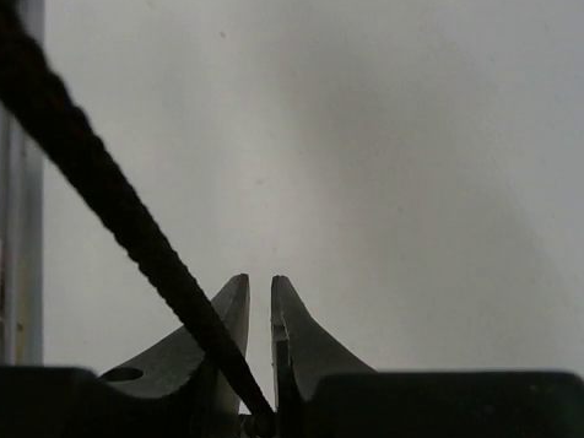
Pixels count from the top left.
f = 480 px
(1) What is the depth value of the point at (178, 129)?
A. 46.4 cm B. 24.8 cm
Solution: A
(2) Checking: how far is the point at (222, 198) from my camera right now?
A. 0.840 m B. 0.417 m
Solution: B
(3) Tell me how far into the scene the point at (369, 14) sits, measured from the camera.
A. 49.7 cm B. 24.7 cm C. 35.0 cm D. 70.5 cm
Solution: A
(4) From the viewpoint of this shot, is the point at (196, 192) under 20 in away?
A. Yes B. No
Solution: A
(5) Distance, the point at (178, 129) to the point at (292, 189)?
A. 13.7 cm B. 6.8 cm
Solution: A
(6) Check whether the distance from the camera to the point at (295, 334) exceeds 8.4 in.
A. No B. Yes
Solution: A
